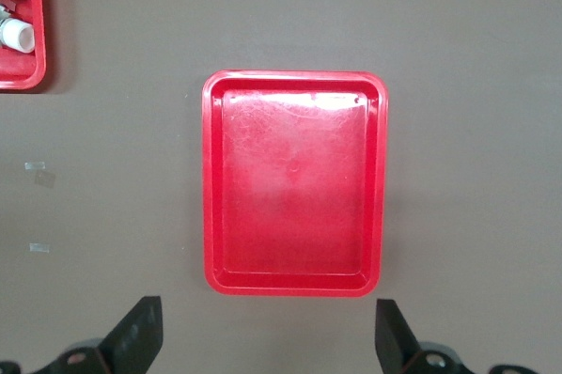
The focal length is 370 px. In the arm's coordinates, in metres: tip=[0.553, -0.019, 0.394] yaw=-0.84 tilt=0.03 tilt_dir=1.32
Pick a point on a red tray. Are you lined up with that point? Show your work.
Red tray: pixel (292, 182)
Going straight down, the gripper lands at: (291, 190)
Gap right in the image ≈ 0.002 m
Gap up in the image ≈ 0.011 m
Image right, in the arm's axes = (cos(yaw), sin(yaw)) = (cos(-0.84), sin(-0.84)) = (0.667, -0.745)
Image up, in the arm's axes = (-sin(yaw), cos(yaw)) = (0.745, 0.667)
Move = gap right × image right + gap up × image up = 0.002 × (0.667, -0.745) + 0.011 × (0.745, 0.667) = (0.010, 0.006) m
Goal = tip + move = (0.553, -0.019) + (0.010, 0.006) = (0.563, -0.013) m
Distance to move = √(0.010² + 0.006²) = 0.012 m
Lined up (within 0.02 m)? 0.012 < 0.02, so yes
